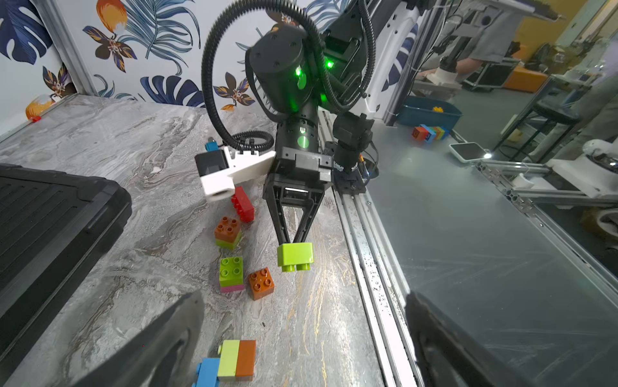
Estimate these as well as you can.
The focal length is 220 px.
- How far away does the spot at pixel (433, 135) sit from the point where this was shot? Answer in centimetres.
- about 77.4 cm
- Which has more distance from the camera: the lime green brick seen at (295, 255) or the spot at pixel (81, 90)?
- the spot at pixel (81, 90)
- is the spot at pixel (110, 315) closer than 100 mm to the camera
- no
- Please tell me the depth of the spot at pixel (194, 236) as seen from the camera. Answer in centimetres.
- about 37.6 cm
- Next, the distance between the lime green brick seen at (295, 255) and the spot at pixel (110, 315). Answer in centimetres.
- about 26.2 cm
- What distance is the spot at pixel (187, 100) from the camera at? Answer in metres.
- about 0.730 m
